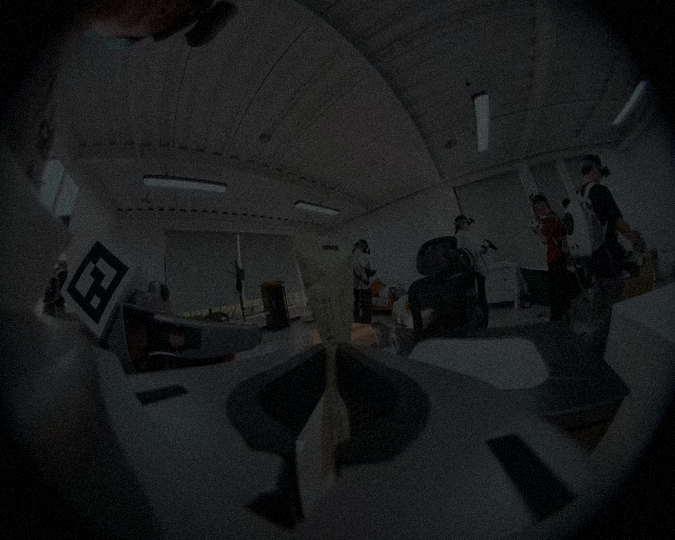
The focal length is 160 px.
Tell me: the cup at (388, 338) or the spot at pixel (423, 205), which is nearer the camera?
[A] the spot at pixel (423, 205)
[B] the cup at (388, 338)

[B] the cup at (388, 338)

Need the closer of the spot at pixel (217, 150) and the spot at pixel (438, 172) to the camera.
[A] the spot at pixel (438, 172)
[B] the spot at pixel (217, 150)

[B] the spot at pixel (217, 150)

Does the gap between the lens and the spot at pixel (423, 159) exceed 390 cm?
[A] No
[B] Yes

[A] No

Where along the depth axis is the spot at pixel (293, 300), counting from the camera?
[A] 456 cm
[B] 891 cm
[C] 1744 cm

[A] 456 cm

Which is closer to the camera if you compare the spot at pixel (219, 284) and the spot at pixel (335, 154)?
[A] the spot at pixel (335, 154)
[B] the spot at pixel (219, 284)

[A] the spot at pixel (335, 154)

